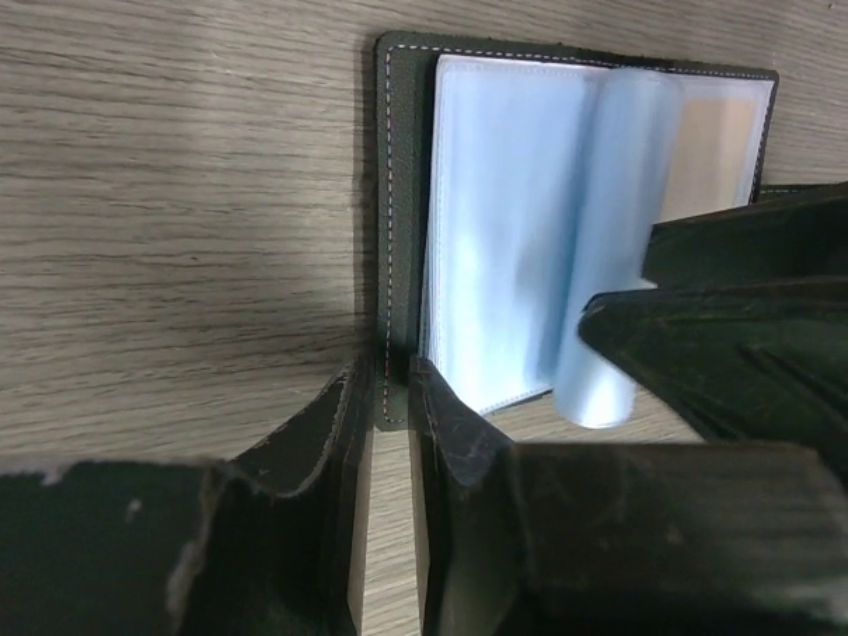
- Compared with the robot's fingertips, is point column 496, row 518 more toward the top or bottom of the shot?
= bottom
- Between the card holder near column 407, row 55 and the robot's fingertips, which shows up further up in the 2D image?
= the card holder near column 407, row 55
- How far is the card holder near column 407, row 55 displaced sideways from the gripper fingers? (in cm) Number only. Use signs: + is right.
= 0.5
